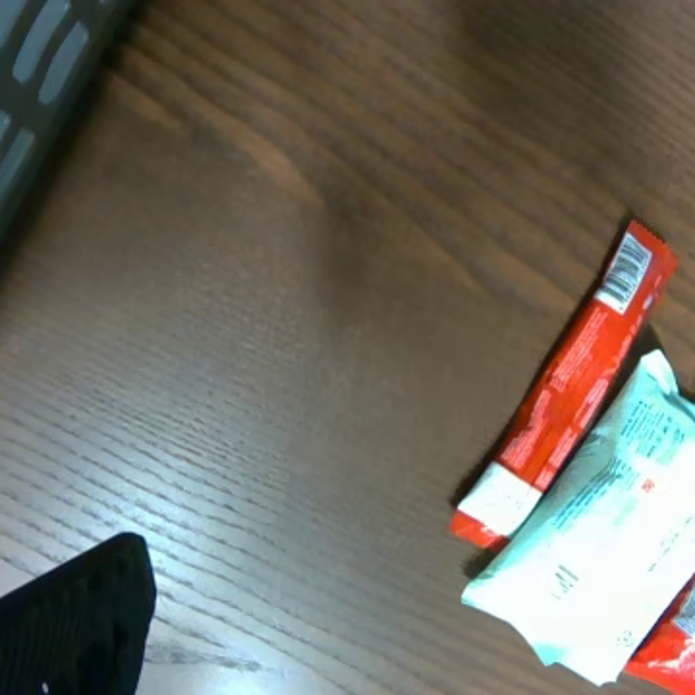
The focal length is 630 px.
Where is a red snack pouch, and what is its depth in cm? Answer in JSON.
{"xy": [566, 396], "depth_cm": 26.9}
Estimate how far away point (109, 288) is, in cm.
24.2
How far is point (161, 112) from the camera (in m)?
0.242
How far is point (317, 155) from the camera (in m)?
0.254
